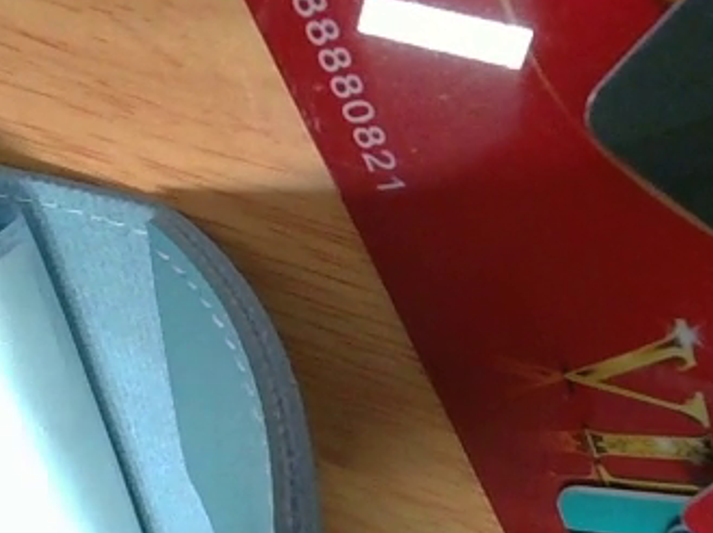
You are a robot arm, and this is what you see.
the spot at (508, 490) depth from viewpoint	0.090m
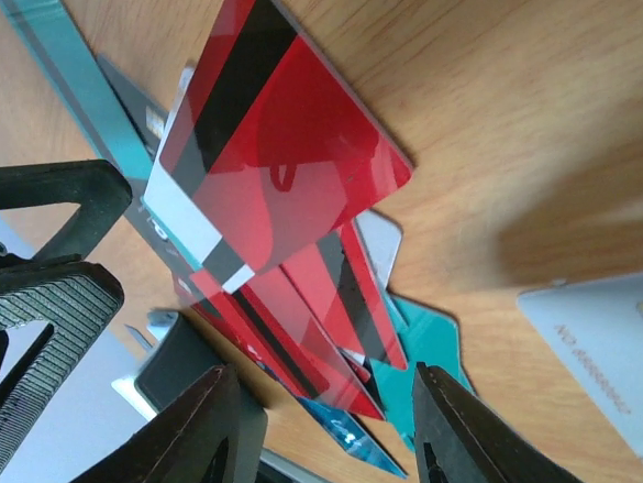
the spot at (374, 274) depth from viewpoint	0.119m
